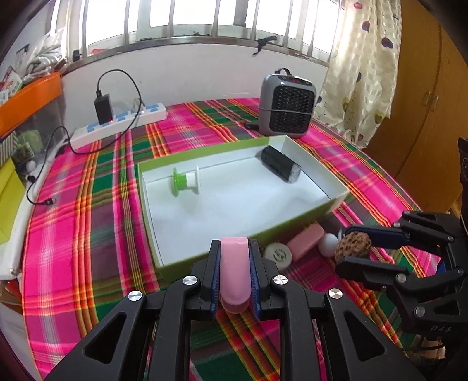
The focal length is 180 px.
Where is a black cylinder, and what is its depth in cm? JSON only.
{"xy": [281, 165], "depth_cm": 24.7}
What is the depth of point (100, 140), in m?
0.309
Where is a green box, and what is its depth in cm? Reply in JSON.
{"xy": [234, 144], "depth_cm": 25.1}
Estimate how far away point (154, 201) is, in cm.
20.6
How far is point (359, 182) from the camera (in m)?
0.284
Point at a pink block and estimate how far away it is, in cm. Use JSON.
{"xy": [306, 242], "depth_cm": 16.5}
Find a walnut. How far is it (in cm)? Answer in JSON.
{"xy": [353, 245], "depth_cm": 10.1}
